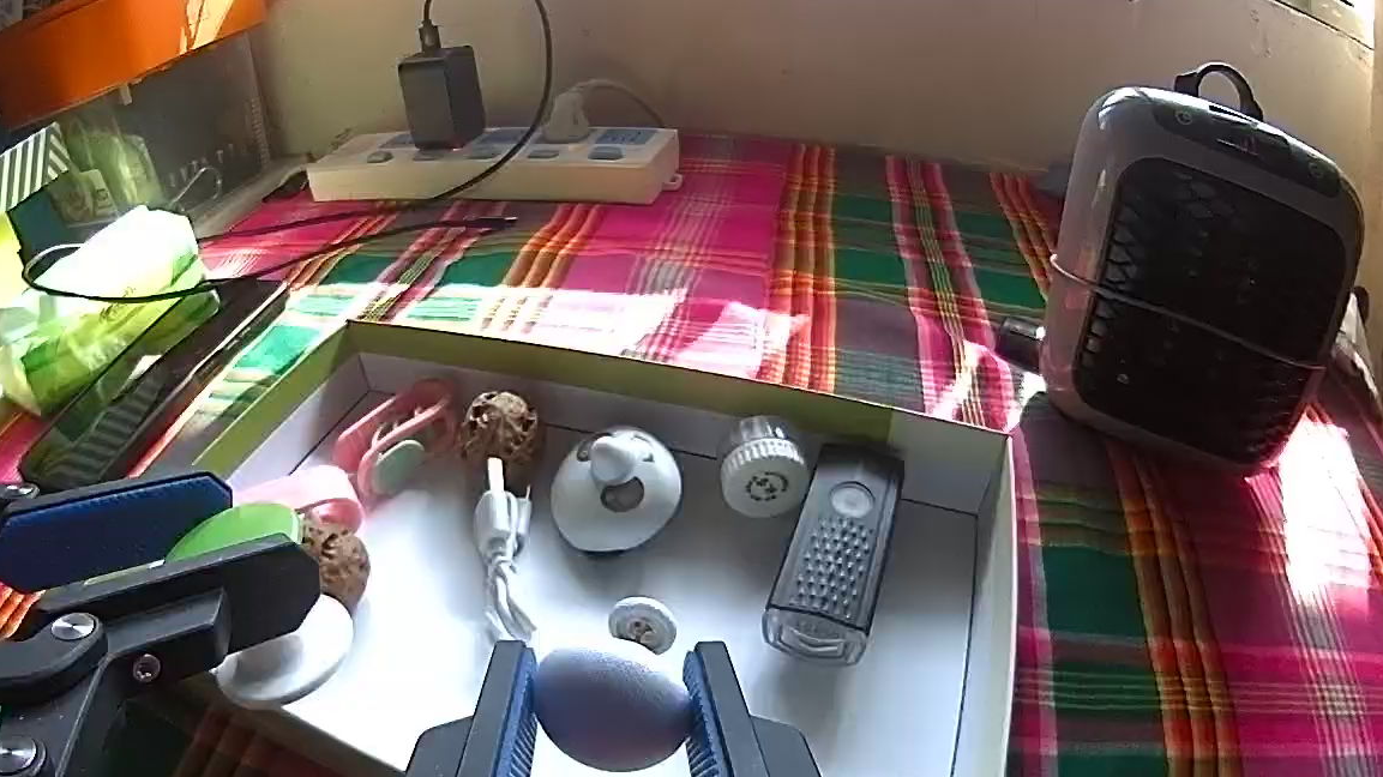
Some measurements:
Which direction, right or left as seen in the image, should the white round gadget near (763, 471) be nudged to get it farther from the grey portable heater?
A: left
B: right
A
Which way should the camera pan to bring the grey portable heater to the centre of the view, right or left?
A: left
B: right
B
